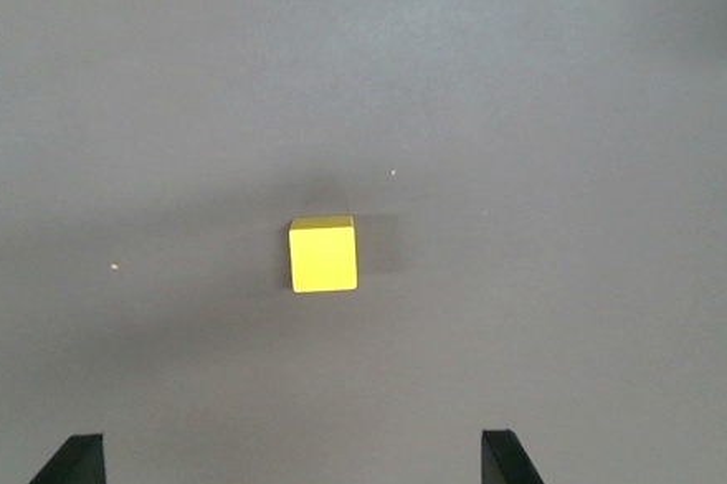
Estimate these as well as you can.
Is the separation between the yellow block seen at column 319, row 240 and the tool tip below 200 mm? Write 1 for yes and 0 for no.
0
